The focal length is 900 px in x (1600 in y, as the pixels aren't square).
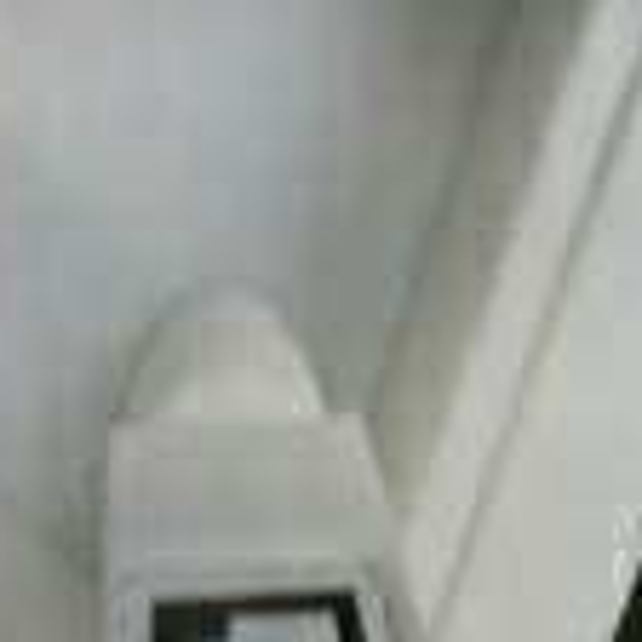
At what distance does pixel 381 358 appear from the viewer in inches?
5.73

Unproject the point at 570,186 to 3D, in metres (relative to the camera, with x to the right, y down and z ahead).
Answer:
(0.031, -0.010, 0.119)

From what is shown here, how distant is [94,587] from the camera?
14.3cm

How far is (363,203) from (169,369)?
3.4 centimetres

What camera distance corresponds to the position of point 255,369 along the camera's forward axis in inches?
5.15

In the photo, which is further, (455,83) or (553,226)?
(455,83)

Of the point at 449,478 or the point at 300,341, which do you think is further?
the point at 300,341

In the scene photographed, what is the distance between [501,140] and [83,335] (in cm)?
6.4

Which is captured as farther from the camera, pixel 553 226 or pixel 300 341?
pixel 300 341

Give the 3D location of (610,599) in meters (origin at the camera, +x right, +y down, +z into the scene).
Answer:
(0.038, 0.021, 0.128)

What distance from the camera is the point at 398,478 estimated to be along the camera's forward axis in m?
0.131

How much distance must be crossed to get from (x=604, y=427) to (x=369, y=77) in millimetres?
43

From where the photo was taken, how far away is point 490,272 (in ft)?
0.396

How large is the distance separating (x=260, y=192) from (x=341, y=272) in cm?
1.5

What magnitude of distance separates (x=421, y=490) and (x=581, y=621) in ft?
0.080

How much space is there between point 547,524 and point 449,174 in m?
0.034

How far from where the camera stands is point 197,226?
13.8 cm

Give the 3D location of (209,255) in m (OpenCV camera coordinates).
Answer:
(-0.017, -0.006, 0.139)

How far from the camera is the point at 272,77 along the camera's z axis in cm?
13.7

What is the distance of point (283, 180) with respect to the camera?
0.457 feet

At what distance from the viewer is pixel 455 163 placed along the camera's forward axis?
0.142 metres
